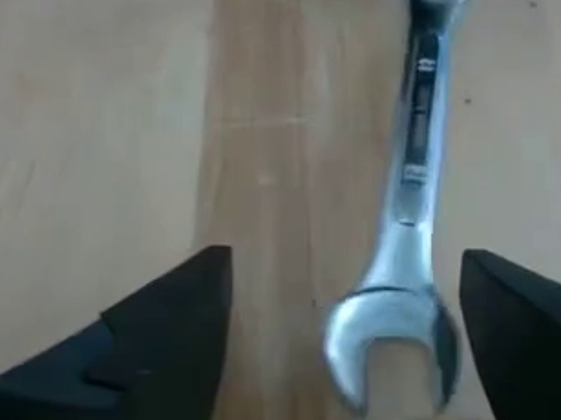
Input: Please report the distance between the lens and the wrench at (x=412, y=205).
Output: roughly 13.5 centimeters
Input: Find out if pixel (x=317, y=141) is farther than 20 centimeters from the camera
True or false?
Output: false
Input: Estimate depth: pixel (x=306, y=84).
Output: roughly 14.6 centimeters
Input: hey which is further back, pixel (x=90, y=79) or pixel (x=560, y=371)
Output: pixel (x=90, y=79)
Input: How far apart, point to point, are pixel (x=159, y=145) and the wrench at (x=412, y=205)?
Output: roughly 6.0 centimeters
